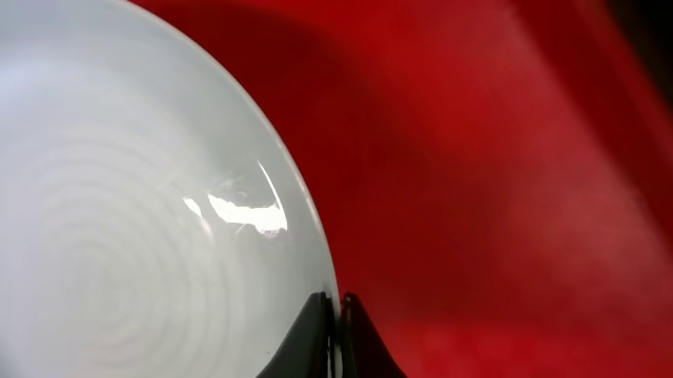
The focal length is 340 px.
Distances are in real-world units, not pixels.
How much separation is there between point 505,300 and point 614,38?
104 mm

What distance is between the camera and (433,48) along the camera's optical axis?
0.415ft

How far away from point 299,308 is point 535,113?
0.116 meters

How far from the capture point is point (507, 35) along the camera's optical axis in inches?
5.00

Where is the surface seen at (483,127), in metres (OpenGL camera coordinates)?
(0.056, 0.024, -0.131)

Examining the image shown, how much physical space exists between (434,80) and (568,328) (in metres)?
0.117

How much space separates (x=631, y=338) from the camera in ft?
0.470

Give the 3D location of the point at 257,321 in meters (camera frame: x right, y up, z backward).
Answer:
(-0.031, -0.050, -0.129)

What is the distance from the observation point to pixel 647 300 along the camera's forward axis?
5.57 inches

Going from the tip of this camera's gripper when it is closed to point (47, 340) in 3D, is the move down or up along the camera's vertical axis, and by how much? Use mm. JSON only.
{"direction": "down", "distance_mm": 28}

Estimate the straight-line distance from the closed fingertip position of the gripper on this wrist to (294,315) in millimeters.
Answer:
36

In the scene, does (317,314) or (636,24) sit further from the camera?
(636,24)

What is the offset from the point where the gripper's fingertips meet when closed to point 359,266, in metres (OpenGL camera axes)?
(0.009, 0.003, -0.041)

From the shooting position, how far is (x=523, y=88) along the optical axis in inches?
5.10

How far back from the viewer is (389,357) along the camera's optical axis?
0.200ft

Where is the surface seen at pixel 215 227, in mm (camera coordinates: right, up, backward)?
(-46, -14, -129)

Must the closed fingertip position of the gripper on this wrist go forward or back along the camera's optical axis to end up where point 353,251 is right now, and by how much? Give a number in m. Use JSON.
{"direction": "forward", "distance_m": 0.040}

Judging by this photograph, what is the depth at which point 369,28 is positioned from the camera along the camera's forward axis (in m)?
0.125

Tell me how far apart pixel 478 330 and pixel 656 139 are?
0.097 meters

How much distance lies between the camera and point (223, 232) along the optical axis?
0.423 feet

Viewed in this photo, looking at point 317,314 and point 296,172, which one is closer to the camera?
point 317,314

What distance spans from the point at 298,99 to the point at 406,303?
92 millimetres

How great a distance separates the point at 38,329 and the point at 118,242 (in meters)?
0.052

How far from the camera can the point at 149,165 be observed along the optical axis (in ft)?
0.415

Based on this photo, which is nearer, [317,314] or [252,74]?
[317,314]
